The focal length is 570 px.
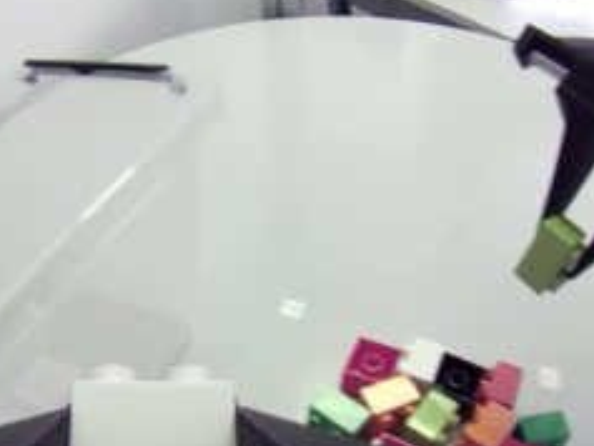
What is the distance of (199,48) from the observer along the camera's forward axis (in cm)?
85.9

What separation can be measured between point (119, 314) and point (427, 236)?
0.980 feet

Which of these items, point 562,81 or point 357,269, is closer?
point 562,81

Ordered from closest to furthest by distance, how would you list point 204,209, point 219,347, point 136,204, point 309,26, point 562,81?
point 136,204 < point 562,81 < point 219,347 < point 204,209 < point 309,26

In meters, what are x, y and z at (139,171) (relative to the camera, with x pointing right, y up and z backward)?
(-0.065, 0.022, -0.228)

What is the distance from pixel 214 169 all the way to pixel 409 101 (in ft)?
0.942

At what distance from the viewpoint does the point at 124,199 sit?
221 millimetres

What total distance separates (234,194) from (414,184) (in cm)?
17.6

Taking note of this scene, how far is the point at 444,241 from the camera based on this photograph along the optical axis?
48.0 centimetres

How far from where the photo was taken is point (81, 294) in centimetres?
22.2

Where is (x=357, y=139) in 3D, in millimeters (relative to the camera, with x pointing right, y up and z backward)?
(68, 91, -619)

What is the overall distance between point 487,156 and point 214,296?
0.352 meters

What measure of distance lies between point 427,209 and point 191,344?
25.5 centimetres

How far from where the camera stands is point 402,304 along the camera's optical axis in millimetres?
419

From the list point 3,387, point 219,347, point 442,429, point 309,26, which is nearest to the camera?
point 3,387

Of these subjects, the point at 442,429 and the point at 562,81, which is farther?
the point at 442,429

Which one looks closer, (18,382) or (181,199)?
(18,382)

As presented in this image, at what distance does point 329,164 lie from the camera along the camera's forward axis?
0.575m

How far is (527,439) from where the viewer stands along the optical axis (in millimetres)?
291

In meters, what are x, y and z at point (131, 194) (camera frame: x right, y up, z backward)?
(-0.067, 0.012, -0.225)

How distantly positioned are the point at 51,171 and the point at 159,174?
6.47 inches

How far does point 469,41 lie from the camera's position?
0.916 meters

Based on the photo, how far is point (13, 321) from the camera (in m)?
0.166
